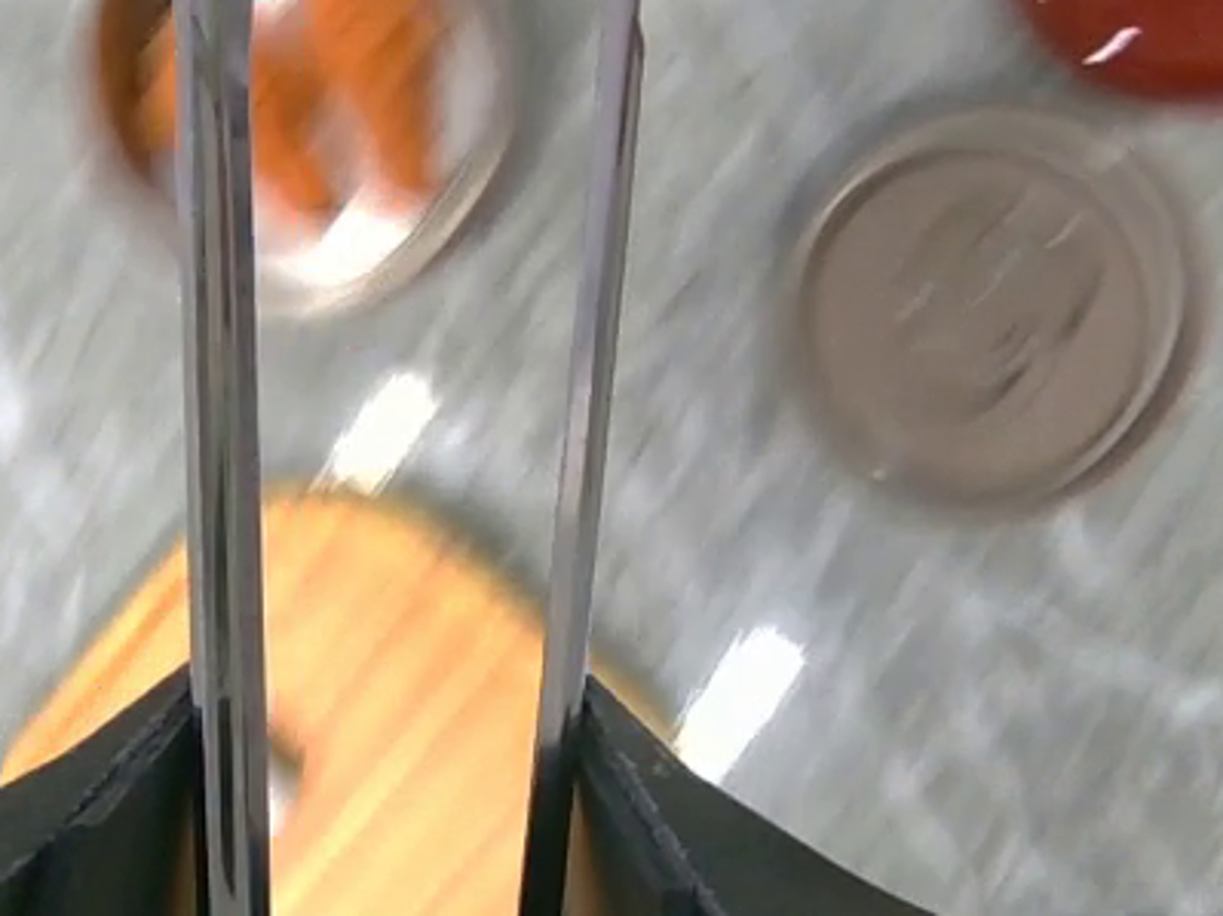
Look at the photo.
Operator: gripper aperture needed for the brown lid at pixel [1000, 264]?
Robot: 11.2 centimeters
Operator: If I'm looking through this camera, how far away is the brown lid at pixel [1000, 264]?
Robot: 34.4 centimeters
